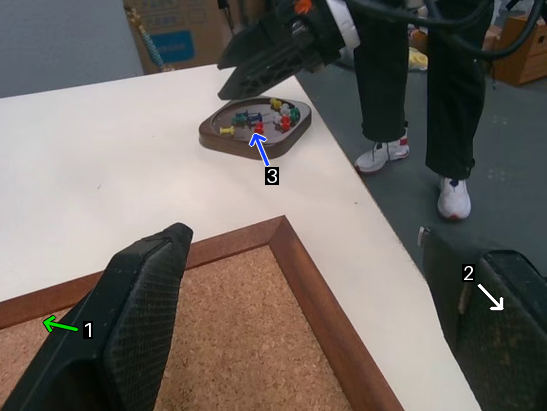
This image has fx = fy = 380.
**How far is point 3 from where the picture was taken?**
33.1cm

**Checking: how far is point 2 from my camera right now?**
6.7cm

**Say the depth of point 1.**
19.1cm

